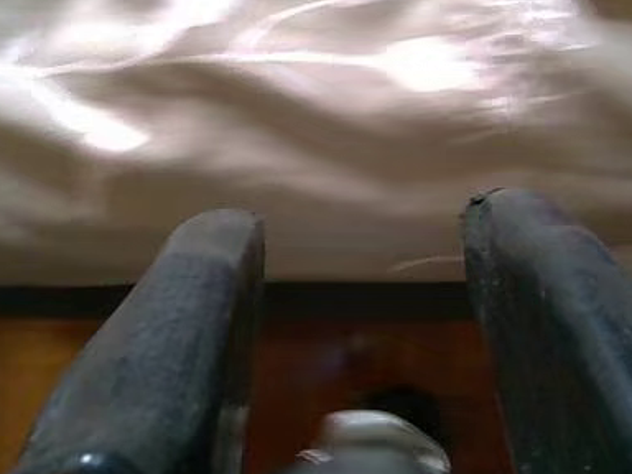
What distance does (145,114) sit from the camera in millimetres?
264

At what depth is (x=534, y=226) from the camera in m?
0.081

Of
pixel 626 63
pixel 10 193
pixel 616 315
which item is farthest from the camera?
pixel 10 193

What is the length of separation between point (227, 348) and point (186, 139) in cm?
21.7

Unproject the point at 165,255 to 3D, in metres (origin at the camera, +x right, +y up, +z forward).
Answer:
(-0.017, -0.002, 0.076)

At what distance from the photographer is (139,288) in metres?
0.071

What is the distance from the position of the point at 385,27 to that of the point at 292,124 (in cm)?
5.4

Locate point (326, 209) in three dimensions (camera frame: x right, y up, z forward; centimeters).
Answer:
(0.5, 1.3, 30.3)

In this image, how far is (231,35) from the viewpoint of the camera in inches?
9.95

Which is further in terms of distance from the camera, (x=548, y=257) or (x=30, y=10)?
(x=30, y=10)

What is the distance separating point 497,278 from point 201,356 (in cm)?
4.2

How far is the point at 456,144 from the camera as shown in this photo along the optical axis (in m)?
0.273

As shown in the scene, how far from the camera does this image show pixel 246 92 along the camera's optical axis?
0.261 metres

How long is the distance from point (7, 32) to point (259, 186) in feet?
0.389

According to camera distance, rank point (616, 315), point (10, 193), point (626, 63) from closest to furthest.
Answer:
point (616, 315) < point (626, 63) < point (10, 193)

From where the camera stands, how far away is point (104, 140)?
27.3 cm

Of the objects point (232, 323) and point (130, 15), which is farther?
point (130, 15)

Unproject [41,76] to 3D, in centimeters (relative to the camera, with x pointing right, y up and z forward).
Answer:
(-10.9, 6.4, 25.9)

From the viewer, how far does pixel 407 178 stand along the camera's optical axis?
288 mm

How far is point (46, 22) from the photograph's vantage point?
10.06 inches

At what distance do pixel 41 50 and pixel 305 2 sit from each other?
4.17 inches

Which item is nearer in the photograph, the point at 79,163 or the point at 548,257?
the point at 548,257

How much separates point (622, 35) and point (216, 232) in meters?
0.228
